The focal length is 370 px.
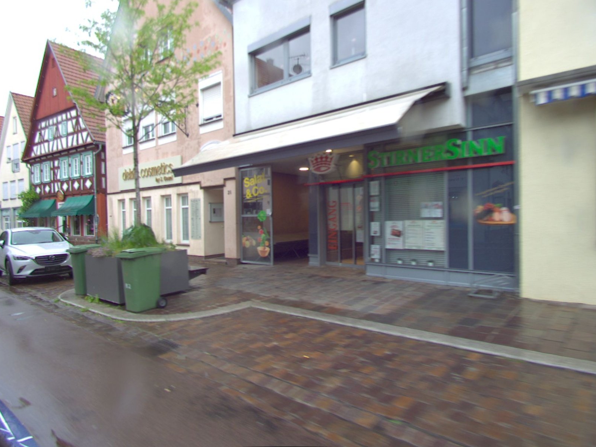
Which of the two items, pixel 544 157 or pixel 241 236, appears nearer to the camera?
pixel 544 157

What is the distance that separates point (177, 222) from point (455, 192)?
10059 mm

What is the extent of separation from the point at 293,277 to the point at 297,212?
602 cm

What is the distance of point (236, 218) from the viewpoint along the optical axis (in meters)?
11.7

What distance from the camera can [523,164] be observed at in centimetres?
620

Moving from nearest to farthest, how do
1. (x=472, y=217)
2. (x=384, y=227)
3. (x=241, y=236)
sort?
1. (x=472, y=217)
2. (x=384, y=227)
3. (x=241, y=236)

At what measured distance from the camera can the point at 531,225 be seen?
6172 mm

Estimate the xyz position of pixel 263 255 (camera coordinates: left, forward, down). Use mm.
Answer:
(1067, 11250, 951)

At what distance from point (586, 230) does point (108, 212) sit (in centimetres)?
2167

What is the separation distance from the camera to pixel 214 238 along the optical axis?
43.2 feet

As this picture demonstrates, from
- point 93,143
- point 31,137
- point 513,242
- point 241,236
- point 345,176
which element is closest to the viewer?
point 513,242

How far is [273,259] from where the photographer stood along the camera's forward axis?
13.4 m

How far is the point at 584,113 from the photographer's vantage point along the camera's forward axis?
225 inches

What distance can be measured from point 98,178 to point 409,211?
18722 mm

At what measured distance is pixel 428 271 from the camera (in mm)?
7685

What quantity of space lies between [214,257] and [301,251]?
3.49m

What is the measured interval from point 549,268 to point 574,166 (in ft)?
5.13

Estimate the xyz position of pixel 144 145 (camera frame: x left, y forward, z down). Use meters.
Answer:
(6.34, 15.16, -3.14)

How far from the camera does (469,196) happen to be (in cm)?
711

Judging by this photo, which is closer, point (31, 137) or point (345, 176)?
point (345, 176)

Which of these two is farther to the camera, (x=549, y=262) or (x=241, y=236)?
(x=241, y=236)

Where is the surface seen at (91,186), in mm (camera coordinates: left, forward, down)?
(11848, 20970, -2048)

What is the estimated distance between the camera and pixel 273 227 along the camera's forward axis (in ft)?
43.8
